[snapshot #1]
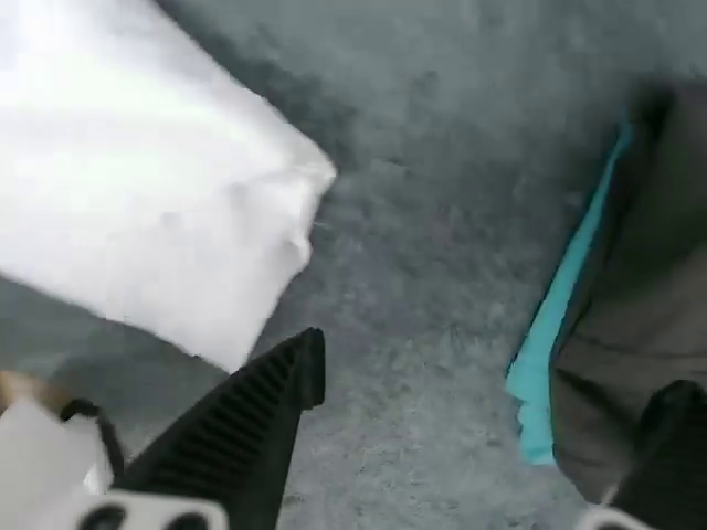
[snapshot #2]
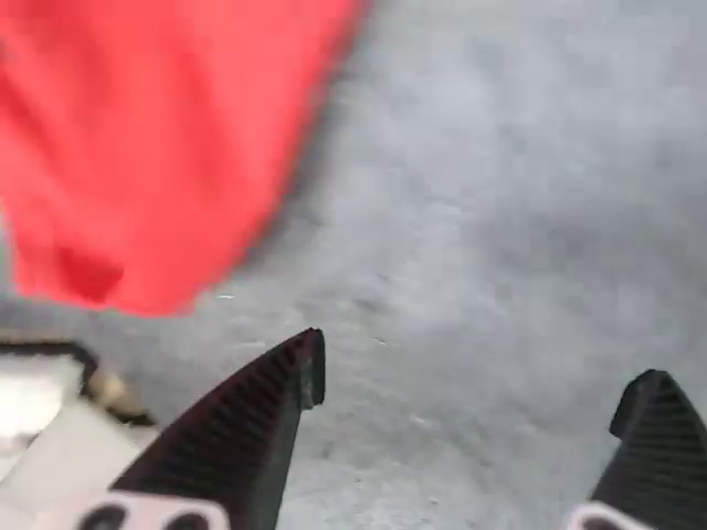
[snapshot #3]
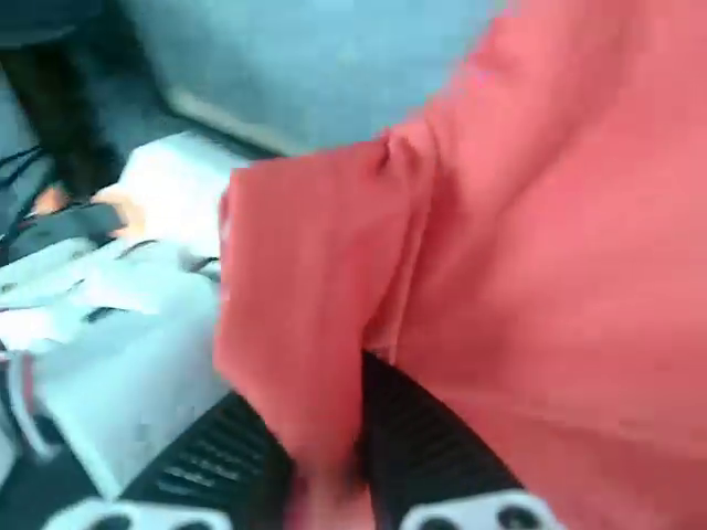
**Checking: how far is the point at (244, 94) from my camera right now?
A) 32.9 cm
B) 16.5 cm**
B)

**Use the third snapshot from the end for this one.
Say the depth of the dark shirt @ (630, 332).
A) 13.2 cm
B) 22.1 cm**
B)

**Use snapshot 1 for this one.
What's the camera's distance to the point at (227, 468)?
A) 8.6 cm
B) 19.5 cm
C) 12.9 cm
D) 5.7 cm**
A)

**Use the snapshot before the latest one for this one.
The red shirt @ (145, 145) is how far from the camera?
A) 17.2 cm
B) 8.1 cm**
A)

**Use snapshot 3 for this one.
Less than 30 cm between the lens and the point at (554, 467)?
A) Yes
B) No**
A)

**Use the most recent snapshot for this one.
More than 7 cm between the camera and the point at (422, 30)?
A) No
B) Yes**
B)

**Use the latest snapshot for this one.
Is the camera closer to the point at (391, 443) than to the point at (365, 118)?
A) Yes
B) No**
A)

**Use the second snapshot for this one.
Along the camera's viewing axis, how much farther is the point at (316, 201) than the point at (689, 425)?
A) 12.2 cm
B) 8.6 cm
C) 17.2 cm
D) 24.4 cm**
B)

